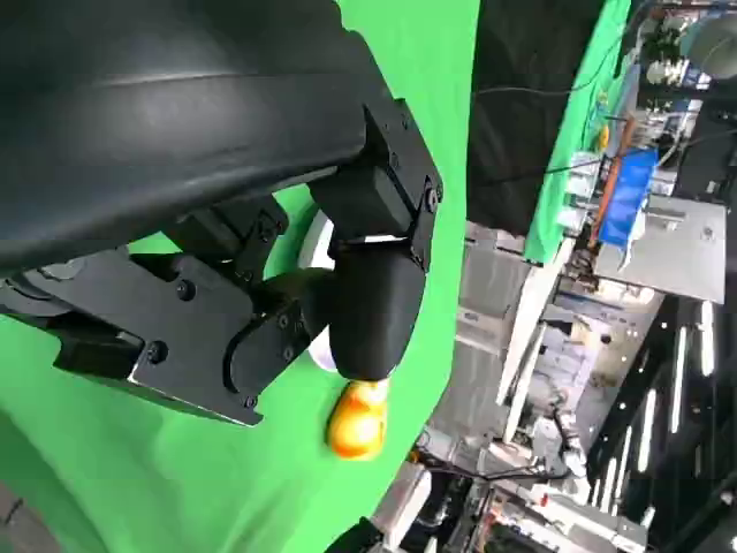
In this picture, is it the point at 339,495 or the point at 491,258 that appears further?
the point at 491,258

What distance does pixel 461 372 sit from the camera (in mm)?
1861

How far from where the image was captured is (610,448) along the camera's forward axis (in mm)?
4808

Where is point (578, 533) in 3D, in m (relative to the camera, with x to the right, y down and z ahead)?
(1.096, 1.380, 2.412)

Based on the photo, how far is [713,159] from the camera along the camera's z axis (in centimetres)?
205.2

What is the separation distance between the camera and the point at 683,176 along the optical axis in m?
2.109

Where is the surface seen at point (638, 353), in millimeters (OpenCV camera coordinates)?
(2852, 812, 4868)

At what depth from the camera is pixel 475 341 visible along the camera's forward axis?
5.205ft

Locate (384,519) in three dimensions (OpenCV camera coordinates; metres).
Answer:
(0.043, 1.132, 2.112)

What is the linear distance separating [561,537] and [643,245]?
1927mm

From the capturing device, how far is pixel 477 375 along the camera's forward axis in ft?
5.932

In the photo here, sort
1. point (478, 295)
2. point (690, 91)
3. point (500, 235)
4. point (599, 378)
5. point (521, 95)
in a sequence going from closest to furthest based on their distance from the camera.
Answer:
point (521, 95), point (500, 235), point (478, 295), point (690, 91), point (599, 378)

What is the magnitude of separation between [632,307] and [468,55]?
16.767ft

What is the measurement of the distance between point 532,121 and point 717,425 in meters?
3.794

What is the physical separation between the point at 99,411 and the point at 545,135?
983 millimetres

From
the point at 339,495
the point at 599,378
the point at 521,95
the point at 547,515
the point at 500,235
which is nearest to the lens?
the point at 339,495

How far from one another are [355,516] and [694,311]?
448.0cm

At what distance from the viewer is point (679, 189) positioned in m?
2.121

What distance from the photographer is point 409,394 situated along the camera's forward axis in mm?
711

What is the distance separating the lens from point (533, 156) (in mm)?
1020

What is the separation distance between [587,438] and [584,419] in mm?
201

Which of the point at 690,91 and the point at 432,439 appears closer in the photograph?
the point at 690,91

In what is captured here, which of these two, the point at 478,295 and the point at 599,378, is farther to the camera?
the point at 599,378
